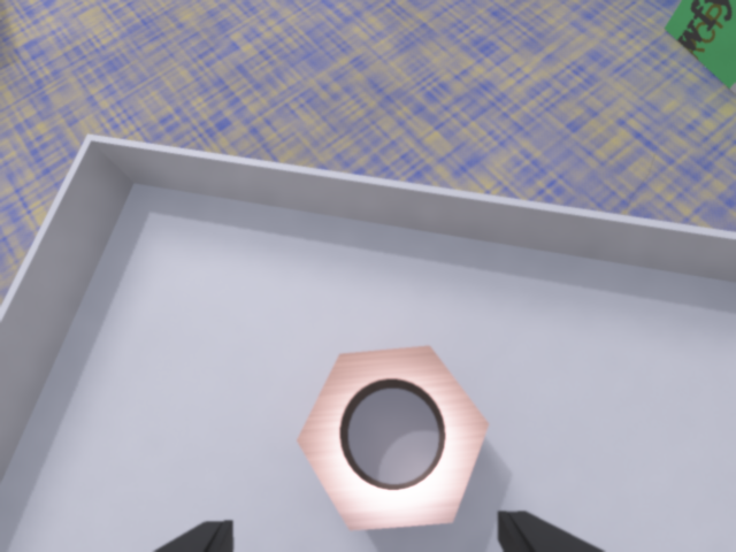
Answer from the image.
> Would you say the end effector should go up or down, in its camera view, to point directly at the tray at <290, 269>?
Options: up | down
up
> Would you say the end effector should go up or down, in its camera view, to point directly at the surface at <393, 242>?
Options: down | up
up
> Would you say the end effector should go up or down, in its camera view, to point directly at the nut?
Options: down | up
up
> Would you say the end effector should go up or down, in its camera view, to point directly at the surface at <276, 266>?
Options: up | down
up
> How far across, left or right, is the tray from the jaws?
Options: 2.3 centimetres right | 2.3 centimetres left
2.3 centimetres left
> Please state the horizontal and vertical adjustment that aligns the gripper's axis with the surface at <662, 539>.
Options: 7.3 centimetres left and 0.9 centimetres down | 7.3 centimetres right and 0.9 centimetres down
7.3 centimetres right and 0.9 centimetres down
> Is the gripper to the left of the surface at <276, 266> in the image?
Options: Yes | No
No
